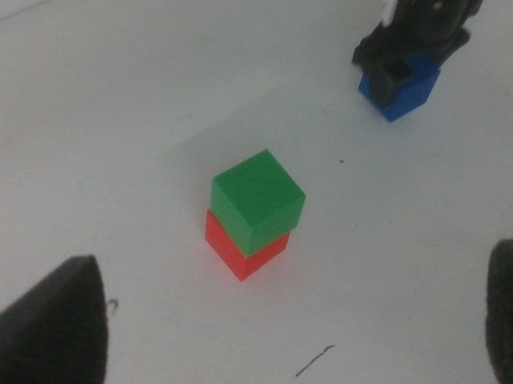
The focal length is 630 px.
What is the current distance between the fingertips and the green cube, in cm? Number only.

33.3

